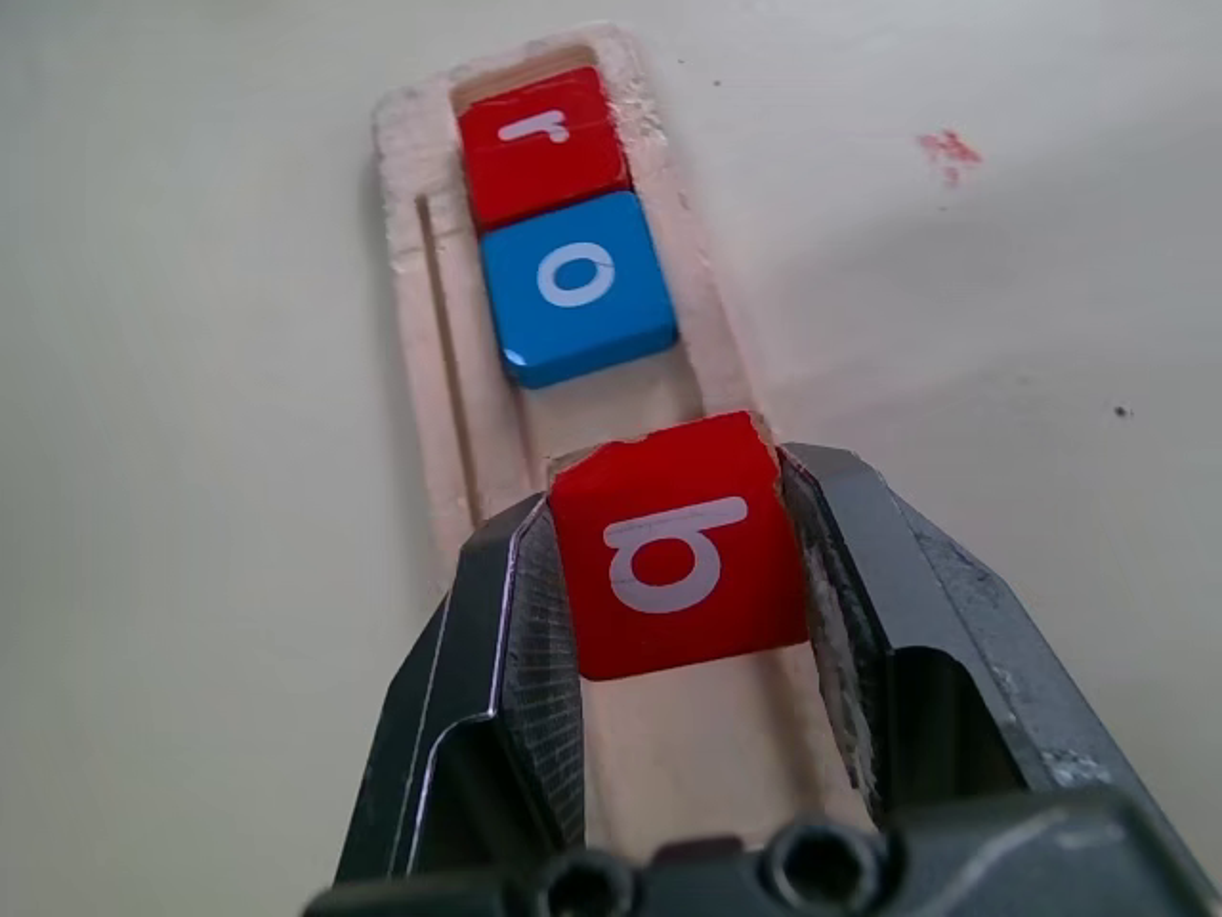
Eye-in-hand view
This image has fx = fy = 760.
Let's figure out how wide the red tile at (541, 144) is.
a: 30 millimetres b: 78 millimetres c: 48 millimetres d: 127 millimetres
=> a
